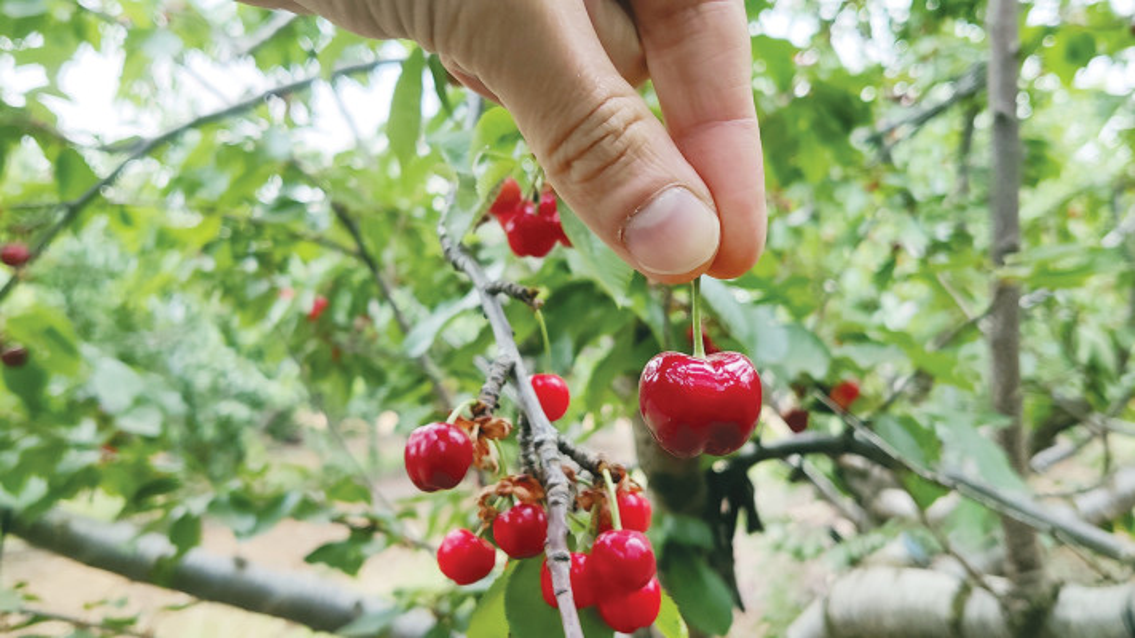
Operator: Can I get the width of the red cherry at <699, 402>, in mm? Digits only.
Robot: 24
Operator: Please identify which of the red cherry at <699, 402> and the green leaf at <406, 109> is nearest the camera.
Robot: red cherry
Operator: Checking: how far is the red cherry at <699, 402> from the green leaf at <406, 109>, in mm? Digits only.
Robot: 142
